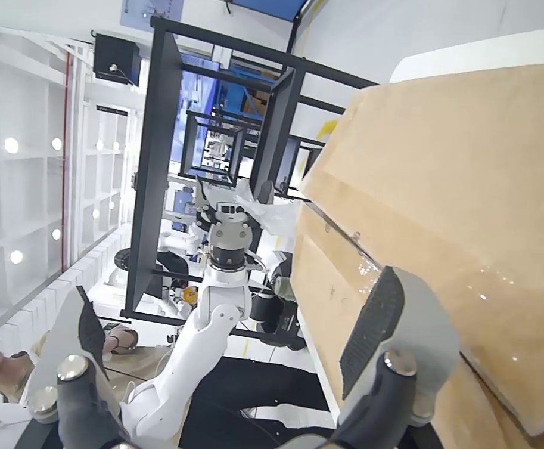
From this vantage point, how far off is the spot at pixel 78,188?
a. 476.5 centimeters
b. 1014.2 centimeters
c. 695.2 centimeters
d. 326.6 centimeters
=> a
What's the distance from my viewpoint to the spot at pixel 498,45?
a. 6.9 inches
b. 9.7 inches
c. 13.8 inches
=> c
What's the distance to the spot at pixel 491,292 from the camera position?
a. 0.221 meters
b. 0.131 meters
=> b
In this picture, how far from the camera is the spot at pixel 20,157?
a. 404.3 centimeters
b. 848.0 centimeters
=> a
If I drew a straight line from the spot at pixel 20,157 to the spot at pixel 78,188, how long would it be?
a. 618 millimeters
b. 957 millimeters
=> b
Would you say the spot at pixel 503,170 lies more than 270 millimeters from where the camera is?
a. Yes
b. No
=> b
